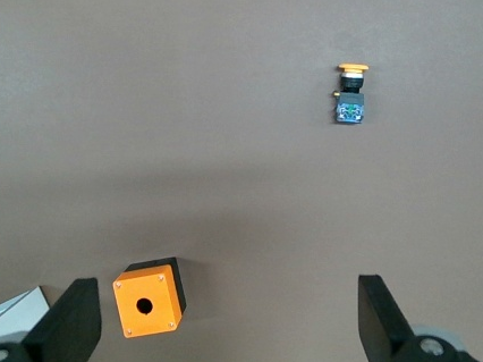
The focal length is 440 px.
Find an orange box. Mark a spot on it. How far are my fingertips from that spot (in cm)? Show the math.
Where the fingertips would meet: at (229, 284), depth ≈ 16.4 cm
Orange box: at (147, 289), depth ≈ 56.7 cm
Forward = object depth - fingertip depth = 56.7 - 16.4 = 40.3 cm
Right of the fingertips ≈ -13.2 cm
Down from the fingertips ≈ 15.5 cm
Straight-line distance = √(forward² + right² + down²) = √(40.3² + (-13.2)² + 15.5²) = 45.2 cm
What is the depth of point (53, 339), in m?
0.117
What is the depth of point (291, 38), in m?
0.597
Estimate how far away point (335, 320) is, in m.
0.618
